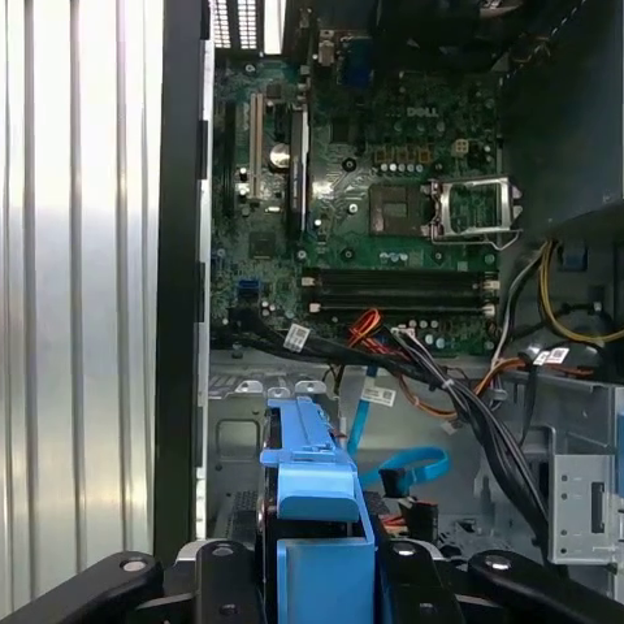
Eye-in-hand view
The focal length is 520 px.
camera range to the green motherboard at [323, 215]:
43 centimeters
